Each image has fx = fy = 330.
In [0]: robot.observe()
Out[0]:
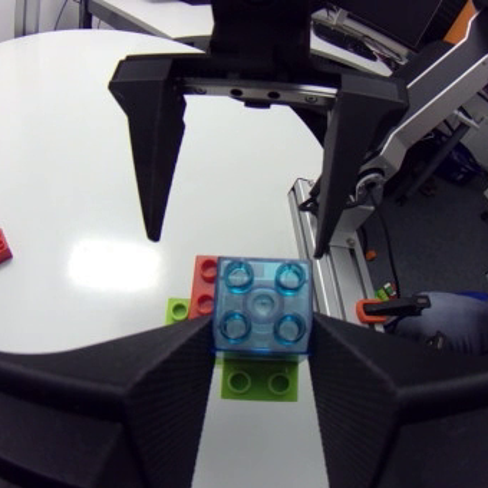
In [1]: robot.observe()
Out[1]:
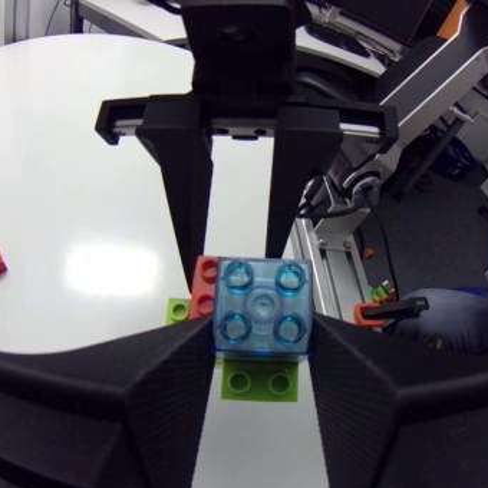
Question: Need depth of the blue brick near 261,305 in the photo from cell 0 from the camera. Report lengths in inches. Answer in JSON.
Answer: {"estimate_in": 3.8}

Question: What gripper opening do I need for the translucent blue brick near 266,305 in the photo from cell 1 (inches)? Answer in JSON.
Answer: {"estimate_in": 1.2}

